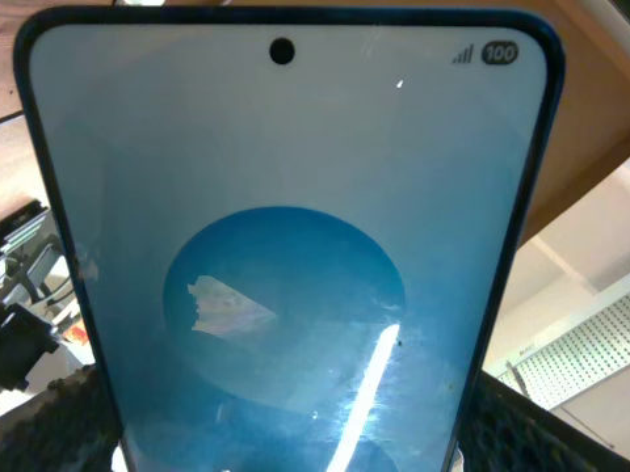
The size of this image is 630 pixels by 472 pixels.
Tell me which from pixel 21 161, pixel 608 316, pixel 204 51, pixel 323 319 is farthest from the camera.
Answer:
pixel 608 316

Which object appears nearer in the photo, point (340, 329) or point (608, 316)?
point (340, 329)

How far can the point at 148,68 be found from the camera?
0.064 m

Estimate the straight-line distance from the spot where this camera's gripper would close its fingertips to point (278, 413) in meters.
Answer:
0.007

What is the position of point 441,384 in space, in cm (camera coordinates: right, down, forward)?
(2.7, 3.2, 9.2)

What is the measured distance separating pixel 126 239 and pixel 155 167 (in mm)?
15

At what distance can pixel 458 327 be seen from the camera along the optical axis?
86mm

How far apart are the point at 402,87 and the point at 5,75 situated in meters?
0.412

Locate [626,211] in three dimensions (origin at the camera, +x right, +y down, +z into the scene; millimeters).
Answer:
(1702, -133, 2381)

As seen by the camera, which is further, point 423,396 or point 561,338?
point 561,338

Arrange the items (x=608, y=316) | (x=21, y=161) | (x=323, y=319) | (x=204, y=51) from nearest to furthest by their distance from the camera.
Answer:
1. (x=204, y=51)
2. (x=323, y=319)
3. (x=21, y=161)
4. (x=608, y=316)

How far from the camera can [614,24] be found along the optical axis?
2.440 ft

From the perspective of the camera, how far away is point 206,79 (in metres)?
0.065

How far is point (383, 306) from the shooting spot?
0.084 meters

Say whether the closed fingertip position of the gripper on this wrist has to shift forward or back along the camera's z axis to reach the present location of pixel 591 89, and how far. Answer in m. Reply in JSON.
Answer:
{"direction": "forward", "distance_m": 0.721}

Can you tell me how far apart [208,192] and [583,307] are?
299.7cm

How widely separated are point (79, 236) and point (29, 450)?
0.035 meters

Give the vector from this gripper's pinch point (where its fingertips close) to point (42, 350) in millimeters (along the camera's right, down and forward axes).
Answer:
(-308, 98, 379)

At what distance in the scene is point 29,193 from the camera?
1.869 feet

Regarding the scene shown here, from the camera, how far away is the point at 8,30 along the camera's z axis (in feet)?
1.040

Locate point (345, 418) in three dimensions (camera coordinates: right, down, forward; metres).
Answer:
(0.007, 0.042, 0.097)

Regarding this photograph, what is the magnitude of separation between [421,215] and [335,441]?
59mm

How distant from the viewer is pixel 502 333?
117.66 inches

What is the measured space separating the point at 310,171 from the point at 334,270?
0.065ft

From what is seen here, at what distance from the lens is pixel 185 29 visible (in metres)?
0.062

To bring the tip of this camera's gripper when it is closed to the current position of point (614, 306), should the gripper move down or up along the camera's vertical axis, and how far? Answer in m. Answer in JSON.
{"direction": "down", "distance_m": 0.357}
